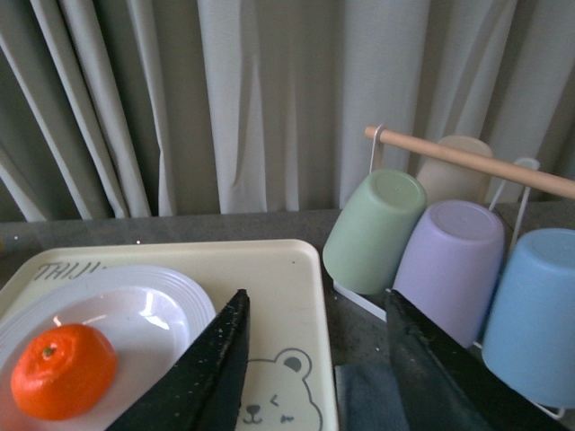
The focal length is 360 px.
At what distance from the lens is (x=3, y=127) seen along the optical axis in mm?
469

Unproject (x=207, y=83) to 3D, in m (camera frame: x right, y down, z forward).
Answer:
(-0.094, -0.160, 0.420)

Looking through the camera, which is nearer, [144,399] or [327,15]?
[144,399]

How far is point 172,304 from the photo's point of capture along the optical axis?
364 millimetres

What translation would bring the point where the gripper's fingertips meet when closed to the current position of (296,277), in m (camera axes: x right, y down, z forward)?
(0.002, 0.045, 0.323)

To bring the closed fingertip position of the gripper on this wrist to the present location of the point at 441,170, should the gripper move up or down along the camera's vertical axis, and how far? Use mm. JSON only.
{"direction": "up", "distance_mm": 68}

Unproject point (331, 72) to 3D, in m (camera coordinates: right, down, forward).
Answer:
(0.054, -0.184, 0.445)

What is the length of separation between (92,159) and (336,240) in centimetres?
38.2

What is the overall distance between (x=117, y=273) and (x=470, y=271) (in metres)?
0.353

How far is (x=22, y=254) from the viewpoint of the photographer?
477mm

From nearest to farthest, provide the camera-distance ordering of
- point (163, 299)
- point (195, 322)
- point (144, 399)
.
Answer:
point (144, 399), point (195, 322), point (163, 299)

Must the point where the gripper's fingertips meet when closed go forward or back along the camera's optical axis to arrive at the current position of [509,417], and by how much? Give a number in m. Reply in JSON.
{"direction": "back", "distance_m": 0.042}

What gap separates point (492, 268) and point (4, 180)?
2.048 ft

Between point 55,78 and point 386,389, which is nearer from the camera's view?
point 386,389

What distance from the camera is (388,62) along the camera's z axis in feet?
1.288

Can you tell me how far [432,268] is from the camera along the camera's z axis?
0.250 meters

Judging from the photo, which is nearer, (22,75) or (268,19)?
(268,19)

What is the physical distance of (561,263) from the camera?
20.7 centimetres

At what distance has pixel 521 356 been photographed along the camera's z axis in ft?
0.781

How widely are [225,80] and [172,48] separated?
7.5cm

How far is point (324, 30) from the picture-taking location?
16.40 inches

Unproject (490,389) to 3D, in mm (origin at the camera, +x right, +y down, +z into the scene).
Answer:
(37, 31, 64)

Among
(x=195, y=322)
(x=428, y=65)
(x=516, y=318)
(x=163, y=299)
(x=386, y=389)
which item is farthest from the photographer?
(x=428, y=65)

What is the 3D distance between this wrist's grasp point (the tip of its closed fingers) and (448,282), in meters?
0.181

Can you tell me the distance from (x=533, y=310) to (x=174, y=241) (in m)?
0.409

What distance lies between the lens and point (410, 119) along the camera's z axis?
434 mm

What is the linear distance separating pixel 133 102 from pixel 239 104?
0.470 ft
